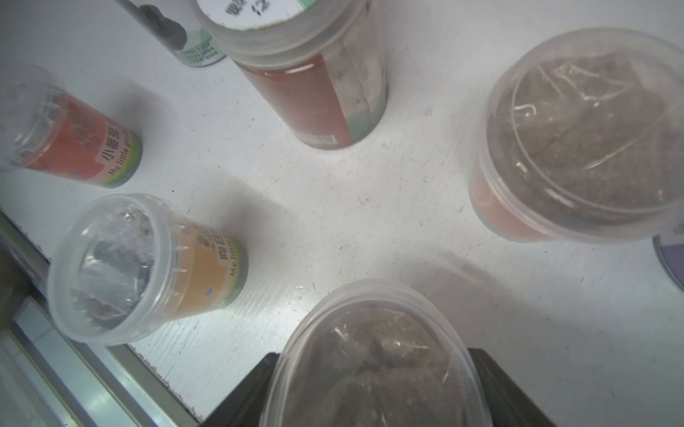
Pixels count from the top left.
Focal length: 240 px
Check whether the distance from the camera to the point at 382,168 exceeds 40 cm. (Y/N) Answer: N
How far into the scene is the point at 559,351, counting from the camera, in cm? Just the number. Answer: 12.9
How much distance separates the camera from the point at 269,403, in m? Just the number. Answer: 0.077
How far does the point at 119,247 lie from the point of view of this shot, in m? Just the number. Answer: 0.120
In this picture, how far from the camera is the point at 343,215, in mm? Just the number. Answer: 164
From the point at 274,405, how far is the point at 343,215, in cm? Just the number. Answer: 10.7
